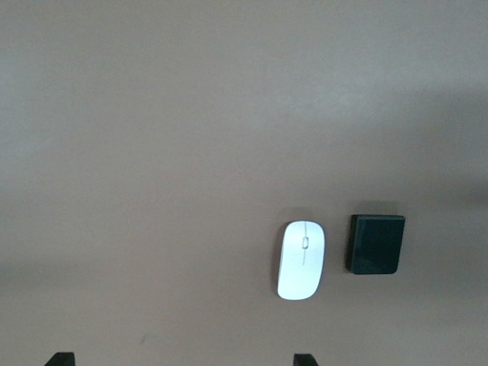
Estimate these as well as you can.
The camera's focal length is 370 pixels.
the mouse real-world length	110 millimeters
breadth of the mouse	60 millimeters
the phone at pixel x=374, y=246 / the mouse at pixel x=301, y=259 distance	114 millimeters
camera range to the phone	517 millimeters
